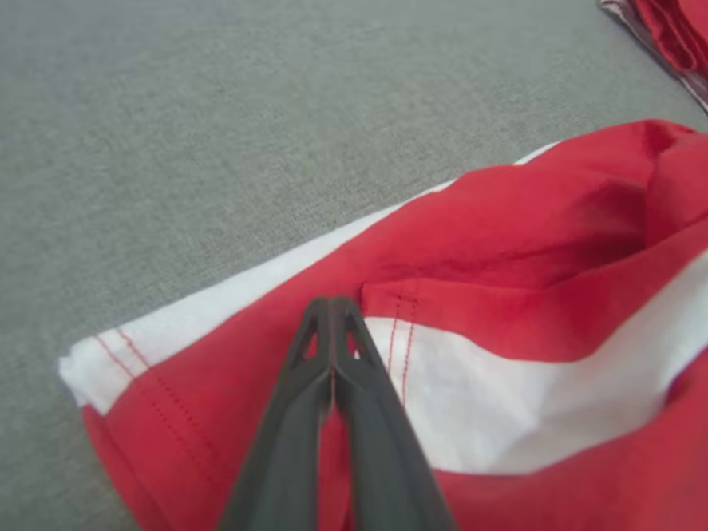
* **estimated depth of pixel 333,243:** 5.2 in
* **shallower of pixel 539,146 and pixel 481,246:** pixel 481,246
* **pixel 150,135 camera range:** 5.9 in
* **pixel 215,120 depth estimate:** 6.3 in
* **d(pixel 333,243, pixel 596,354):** 3.4 in
